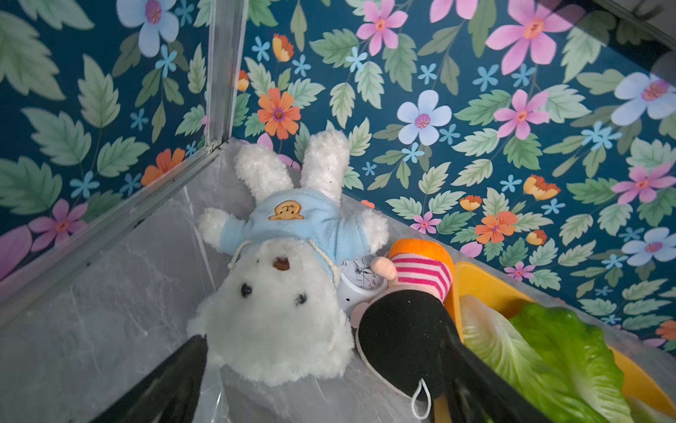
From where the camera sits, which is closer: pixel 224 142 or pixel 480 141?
pixel 480 141

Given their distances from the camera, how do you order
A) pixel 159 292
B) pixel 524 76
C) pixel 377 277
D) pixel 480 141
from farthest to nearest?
pixel 480 141
pixel 524 76
pixel 377 277
pixel 159 292

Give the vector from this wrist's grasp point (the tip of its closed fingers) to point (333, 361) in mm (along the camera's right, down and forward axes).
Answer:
(6, 78, 122)

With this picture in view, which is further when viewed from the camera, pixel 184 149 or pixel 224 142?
pixel 224 142

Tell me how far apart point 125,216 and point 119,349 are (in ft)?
0.550

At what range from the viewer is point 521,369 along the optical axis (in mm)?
234

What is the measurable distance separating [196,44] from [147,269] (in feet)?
1.028

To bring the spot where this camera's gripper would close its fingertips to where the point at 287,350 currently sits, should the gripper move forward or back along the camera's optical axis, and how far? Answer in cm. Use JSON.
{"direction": "forward", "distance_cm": 9.6}

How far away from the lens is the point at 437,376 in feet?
0.715

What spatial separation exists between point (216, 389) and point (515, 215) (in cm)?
55.1

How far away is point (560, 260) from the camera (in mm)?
490

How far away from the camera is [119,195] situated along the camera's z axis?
13.20 inches

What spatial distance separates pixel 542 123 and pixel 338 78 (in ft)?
1.090

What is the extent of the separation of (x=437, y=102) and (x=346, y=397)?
412 mm

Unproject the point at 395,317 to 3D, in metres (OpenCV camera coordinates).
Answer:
(0.069, 0.098, 0.235)

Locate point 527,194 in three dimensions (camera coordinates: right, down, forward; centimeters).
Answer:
(37.1, -3.2, 43.5)

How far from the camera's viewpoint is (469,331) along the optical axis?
28.2cm

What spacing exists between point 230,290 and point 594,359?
43.6cm

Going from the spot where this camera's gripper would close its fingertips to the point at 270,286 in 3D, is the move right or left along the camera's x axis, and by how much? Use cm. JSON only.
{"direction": "left", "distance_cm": 4.7}

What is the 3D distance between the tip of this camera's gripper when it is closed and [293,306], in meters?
0.108

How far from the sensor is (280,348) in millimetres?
190

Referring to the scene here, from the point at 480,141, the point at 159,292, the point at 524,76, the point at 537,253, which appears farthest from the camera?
the point at 537,253

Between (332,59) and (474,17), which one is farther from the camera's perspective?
(332,59)

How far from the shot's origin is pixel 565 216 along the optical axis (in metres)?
0.441

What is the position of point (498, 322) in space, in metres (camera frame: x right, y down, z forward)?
(0.203, 0.122, 0.279)

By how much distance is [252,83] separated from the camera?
0.440 meters

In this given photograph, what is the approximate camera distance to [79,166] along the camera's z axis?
0.882 feet
